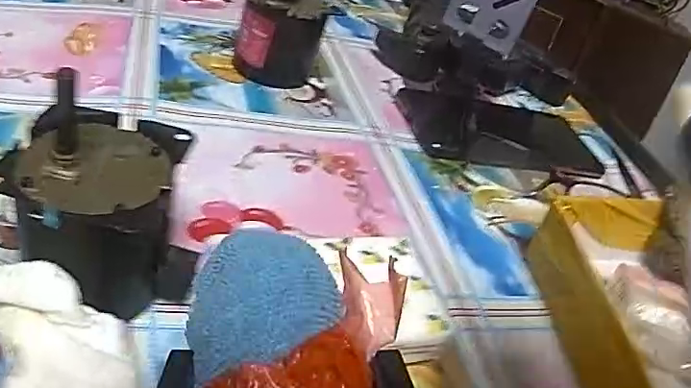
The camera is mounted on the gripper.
Determine the physical width of the blue knitted cloth at (264, 292). (in cm) Number only. -> 3.1
Please report the distance between the lens and the blue knitted cloth at (264, 292). (in cm) Number only. -> 11.6
